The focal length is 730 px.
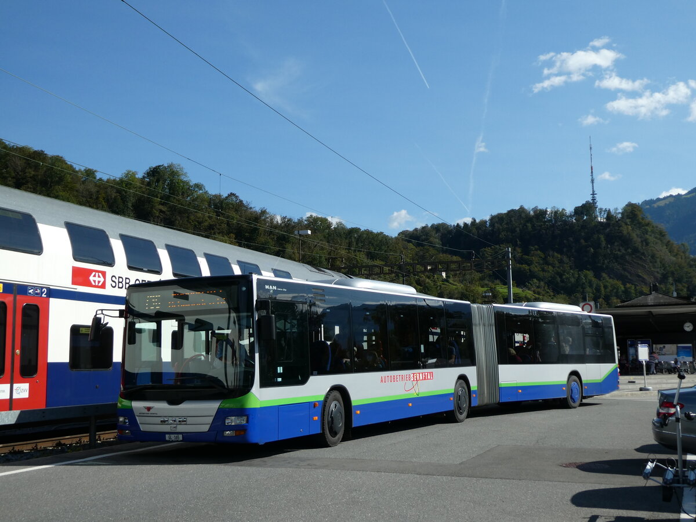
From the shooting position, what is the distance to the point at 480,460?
10.4m

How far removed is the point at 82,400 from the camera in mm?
13578

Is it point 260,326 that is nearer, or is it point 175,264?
point 260,326

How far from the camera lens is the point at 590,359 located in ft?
73.7

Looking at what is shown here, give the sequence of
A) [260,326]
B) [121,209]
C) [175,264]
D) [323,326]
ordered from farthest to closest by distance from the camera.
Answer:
[121,209], [175,264], [323,326], [260,326]

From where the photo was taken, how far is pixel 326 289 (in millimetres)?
12867

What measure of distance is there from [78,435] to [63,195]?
167 feet

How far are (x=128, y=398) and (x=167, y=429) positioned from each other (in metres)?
0.90

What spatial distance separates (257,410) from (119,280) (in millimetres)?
5862

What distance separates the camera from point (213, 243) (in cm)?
1900

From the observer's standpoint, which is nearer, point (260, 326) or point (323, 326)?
point (260, 326)

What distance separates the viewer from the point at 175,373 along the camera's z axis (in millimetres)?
10734

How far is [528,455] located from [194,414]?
4997 mm

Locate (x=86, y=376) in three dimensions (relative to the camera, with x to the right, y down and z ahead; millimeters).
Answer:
(-4962, 2187, 13820)

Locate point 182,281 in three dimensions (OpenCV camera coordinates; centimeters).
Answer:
(-254, 31, 1115)

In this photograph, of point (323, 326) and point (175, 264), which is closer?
point (323, 326)

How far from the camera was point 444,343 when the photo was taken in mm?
16672

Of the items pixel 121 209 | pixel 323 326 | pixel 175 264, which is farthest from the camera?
pixel 121 209

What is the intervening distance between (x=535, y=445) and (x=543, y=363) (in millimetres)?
8725

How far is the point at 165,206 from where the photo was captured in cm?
7594

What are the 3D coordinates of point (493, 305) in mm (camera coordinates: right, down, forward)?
(3903, 1192, 19547)

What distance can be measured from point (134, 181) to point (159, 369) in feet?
235

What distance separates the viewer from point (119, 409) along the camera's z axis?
1109 cm
